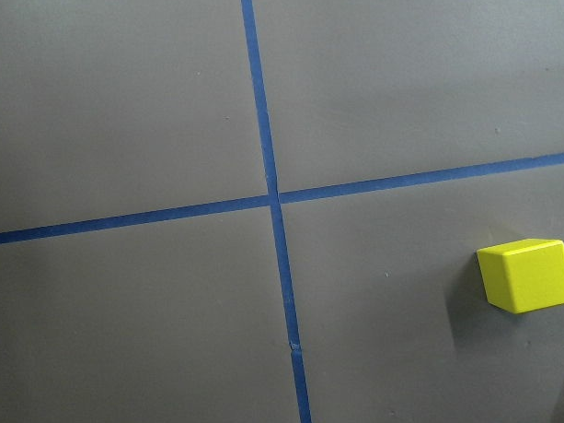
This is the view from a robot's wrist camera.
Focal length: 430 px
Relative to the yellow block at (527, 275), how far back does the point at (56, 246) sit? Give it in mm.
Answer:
55 mm
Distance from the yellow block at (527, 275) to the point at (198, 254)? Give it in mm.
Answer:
271 mm
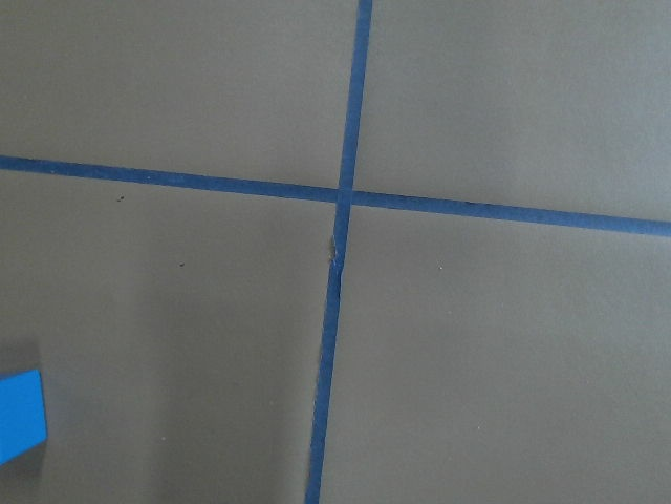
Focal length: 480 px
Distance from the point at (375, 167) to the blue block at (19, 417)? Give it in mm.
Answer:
290 mm
